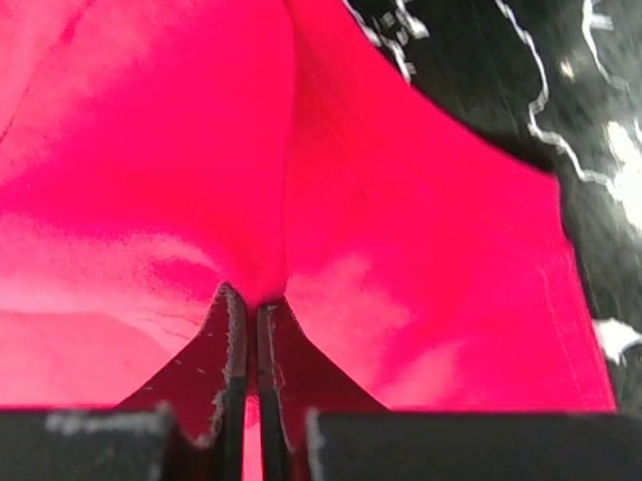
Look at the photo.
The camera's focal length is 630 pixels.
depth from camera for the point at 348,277 227 mm
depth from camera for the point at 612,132 190 mm
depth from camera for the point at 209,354 100 mm
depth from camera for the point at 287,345 105 mm
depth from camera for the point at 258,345 110 mm
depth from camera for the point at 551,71 187 mm
